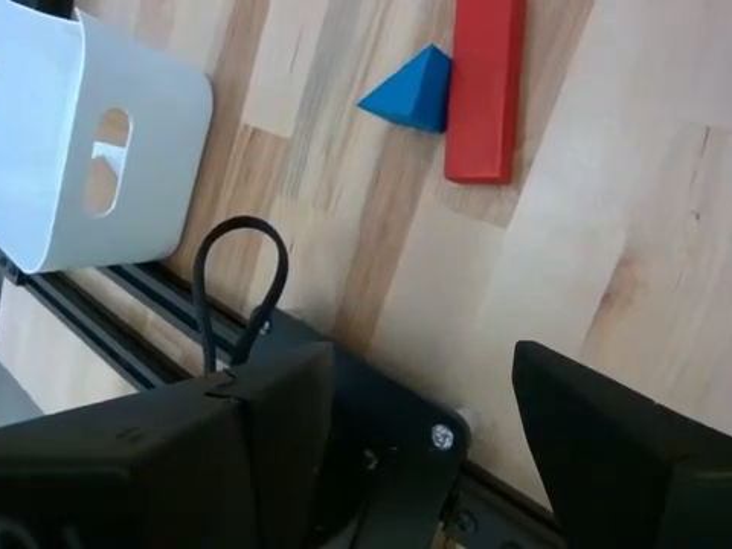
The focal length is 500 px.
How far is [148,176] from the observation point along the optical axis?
0.284m

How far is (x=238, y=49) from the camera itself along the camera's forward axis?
28.9 centimetres

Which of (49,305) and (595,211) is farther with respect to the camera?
(49,305)

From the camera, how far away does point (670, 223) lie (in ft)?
0.567

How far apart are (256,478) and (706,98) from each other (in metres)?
0.189

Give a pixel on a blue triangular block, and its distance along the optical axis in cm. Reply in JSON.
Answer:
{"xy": [404, 92], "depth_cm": 19.9}

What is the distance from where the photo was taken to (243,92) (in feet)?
0.941

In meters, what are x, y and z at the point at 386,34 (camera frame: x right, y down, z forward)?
(0.010, -0.114, 0.235)

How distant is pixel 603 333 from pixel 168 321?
0.239m

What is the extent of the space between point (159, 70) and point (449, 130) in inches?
6.76

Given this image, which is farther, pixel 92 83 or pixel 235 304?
pixel 235 304

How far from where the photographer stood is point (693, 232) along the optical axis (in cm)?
16.9

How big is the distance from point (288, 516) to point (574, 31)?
0.649ft

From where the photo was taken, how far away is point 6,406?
235.3 cm

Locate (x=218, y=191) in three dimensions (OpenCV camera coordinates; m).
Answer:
(-0.088, -0.050, 0.299)

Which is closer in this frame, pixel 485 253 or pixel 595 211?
pixel 595 211

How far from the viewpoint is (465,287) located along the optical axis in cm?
21.5

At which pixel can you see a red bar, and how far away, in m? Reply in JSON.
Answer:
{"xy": [484, 84], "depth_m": 0.196}

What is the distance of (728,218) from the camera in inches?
6.44
